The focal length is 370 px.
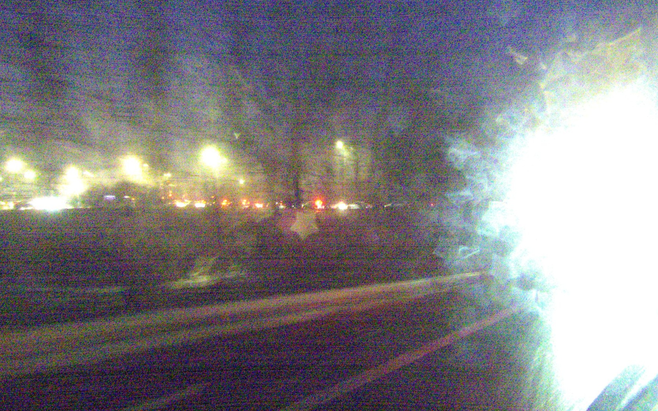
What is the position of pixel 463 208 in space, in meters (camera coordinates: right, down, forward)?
(5.06, 0.10, 13.94)

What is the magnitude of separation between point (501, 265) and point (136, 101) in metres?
8.07

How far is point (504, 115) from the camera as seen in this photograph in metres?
16.8

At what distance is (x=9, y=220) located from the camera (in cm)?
572

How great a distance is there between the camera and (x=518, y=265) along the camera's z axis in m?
7.84

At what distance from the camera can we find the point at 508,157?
54.4 ft

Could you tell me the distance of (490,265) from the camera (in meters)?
8.80

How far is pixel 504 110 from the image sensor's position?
58.9 ft

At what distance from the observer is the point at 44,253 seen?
34.7 ft

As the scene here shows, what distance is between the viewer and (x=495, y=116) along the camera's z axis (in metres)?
17.1

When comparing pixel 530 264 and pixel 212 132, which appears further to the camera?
pixel 212 132

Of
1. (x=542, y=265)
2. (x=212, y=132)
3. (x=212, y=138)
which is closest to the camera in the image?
(x=542, y=265)

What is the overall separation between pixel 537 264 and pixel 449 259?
1898mm

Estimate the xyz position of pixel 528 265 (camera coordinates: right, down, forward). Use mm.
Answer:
(4200, 1214, 7832)

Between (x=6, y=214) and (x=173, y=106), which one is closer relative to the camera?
(x=6, y=214)

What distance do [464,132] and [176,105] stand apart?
10069 mm

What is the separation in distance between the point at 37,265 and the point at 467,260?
493 inches

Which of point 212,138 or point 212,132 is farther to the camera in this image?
point 212,132

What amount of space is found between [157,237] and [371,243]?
5.69m

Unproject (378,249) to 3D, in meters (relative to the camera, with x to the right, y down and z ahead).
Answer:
(1.21, 1.04, 9.09)

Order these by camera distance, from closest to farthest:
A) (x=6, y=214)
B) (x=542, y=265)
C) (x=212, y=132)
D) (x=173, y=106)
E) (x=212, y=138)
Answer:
(x=6, y=214) < (x=173, y=106) < (x=542, y=265) < (x=212, y=138) < (x=212, y=132)

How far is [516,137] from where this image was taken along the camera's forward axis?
57.2 feet

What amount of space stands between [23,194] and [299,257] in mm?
5731
